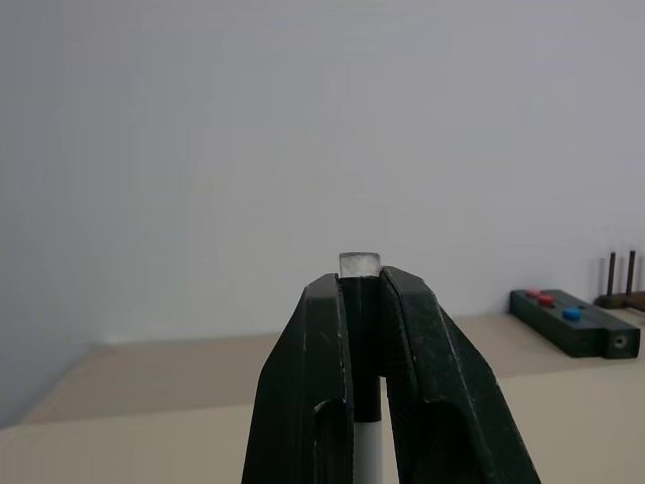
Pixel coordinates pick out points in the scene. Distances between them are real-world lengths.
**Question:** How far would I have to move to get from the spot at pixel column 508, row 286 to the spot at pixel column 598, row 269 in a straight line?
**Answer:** approximately 188 millimetres

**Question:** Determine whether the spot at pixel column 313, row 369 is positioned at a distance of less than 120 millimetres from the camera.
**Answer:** yes

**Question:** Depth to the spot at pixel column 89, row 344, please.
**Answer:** approximately 554 millimetres

